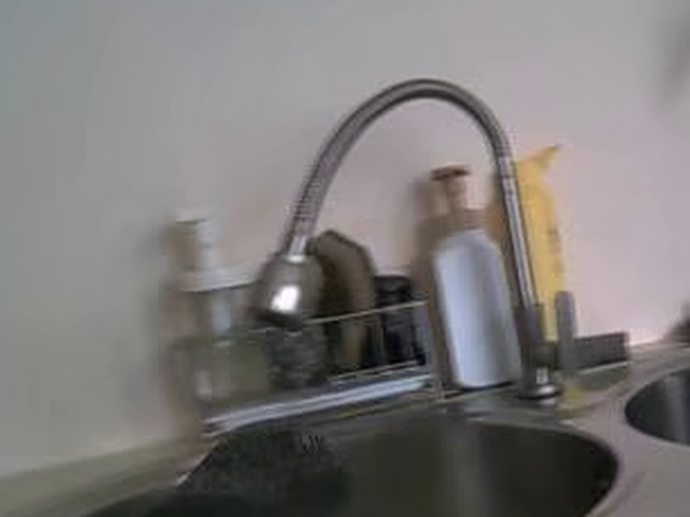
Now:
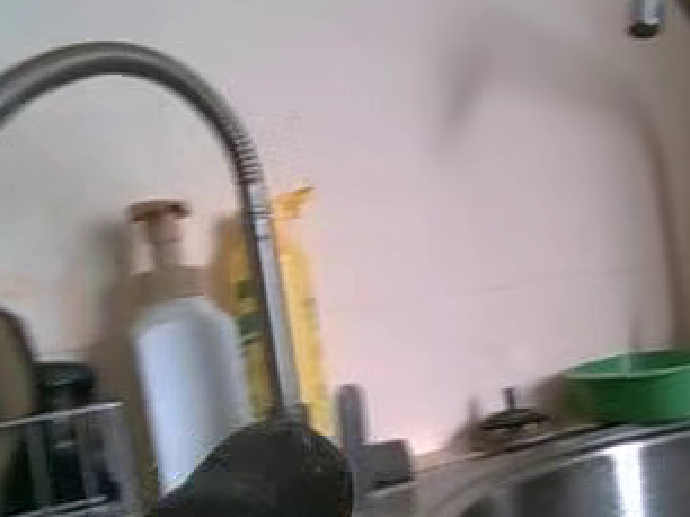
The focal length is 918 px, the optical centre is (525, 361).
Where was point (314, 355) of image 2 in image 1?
[555, 270]
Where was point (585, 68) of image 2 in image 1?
out of view
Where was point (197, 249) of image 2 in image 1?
[476, 197]
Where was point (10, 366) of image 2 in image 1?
[361, 279]
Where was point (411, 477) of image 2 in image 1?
[627, 358]
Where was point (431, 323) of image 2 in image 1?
[652, 243]
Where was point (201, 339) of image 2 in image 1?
[476, 260]
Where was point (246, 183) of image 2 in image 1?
[499, 156]
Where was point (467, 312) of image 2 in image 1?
[683, 234]
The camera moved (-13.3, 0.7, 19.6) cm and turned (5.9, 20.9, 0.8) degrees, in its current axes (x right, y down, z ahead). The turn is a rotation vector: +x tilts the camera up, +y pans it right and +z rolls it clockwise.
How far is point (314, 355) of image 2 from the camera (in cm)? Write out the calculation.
Match in image 1: (555, 270)
Lens distortion: small
Corrected for the turn = (555, 270) rotated by (-5.9, -20.9, -0.8) degrees = (208, 365)
Parallax in x = 208 - 314 = -106 px
Pixels from centre = 208 - 525 = -317 px
Depth = (focal length · move right - pixels from centre · move ahead) / parallax = (918 · (-13.3) - (-317) · 19.6) / (-106) = (-12209.4 - (-6213.2)) / (-106) = -5996.2 / (-106) = 56.6 cm
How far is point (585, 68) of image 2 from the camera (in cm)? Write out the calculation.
Match in image 1: out of view, so can't triangulate
Depth ≈ 77.8 cm
